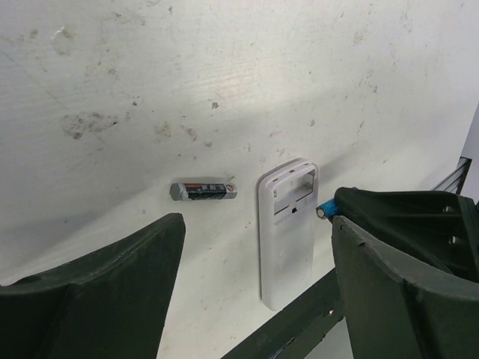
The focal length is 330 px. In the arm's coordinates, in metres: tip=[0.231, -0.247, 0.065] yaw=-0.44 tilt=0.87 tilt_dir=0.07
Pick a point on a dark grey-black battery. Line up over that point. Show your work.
Dark grey-black battery: pixel (204, 191)
Going straight down, the gripper lands at: (188, 179)
Offset right in the image ≈ 0.006 m
Offset up in the image ≈ -0.009 m
Image right, in the arm's axes = (cos(yaw), sin(yaw)) = (cos(-0.44), sin(-0.44)) = (0.905, -0.426)
Image up, in the arm's axes = (-sin(yaw), cos(yaw)) = (0.426, 0.905)
Move = offset right × image right + offset up × image up = 0.006 × (0.905, -0.426) + (-0.009) × (0.426, 0.905) = (0.002, -0.011) m
Goal = tip + move = (0.231, -0.247) + (0.002, -0.011) = (0.233, -0.258) m
Distance to move = √(0.002² + (-0.011)²) = 0.011 m
Already lined up (within 0.02 m)? 0.011 < 0.02, so yes
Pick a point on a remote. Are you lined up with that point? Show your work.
Remote: pixel (287, 239)
Going straight down, the gripper lands at: (188, 179)
Offset right in the image ≈ 0.069 m
Offset up in the image ≈ -0.075 m
Image right, in the arm's axes = (cos(yaw), sin(yaw)) = (cos(-0.44), sin(-0.44)) = (0.905, -0.426)
Image up, in the arm's axes = (-sin(yaw), cos(yaw)) = (0.426, 0.905)
Move = offset right × image right + offset up × image up = 0.069 × (0.905, -0.426) + (-0.075) × (0.426, 0.905) = (0.030, -0.097) m
Goal = tip + move = (0.231, -0.247) + (0.030, -0.097) = (0.261, -0.344) m
Distance to move = √(0.030² + (-0.097)²) = 0.102 m
Lined up (within 0.02 m)? 0.102 ≥ 0.02, so no
